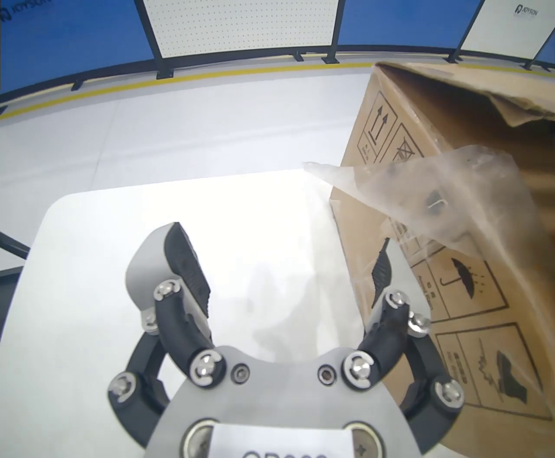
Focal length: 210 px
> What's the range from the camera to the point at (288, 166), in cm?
114.7 centimetres.
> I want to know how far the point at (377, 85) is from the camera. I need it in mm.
152 millimetres.
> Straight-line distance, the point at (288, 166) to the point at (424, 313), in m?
1.131 metres.
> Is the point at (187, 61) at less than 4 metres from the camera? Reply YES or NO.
YES.
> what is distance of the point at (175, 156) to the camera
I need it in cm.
116.5 centimetres.
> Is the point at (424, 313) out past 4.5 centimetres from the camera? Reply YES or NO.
YES.
